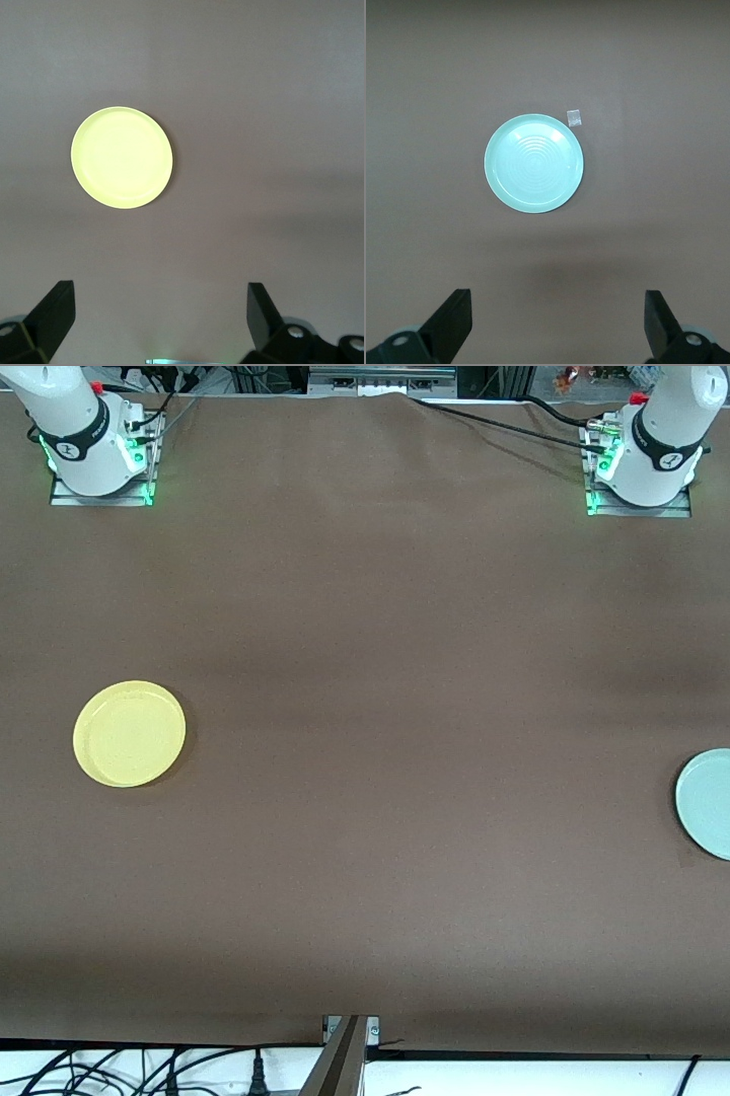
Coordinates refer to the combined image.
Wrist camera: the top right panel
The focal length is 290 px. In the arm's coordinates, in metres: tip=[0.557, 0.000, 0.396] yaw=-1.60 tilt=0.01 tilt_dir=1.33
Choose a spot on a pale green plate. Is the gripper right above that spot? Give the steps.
Pale green plate: pixel (533, 163)
Going straight down, the gripper lands at: (575, 200)
Offset right in the image ≈ -0.079 m
Offset up in the image ≈ 0.072 m
Image right, in the arm's axes = (cos(yaw), sin(yaw)) = (cos(-1.60), sin(-1.60)) = (-0.029, -1.000)
Image up, in the arm's axes = (-sin(yaw), cos(yaw)) = (1.000, -0.029)
Move = offset right · image right + offset up · image up = -0.079 · (-0.029, -1.000) + 0.072 · (1.000, -0.029) = (0.074, 0.077) m
New position = tip + move = (0.557, 0.000) + (0.074, 0.077) = (0.631, 0.077) m
Length of the move = √(0.074² + 0.077²) = 0.107 m
Lined up (within 0.02 m)? 0.107 ≥ 0.02, so no
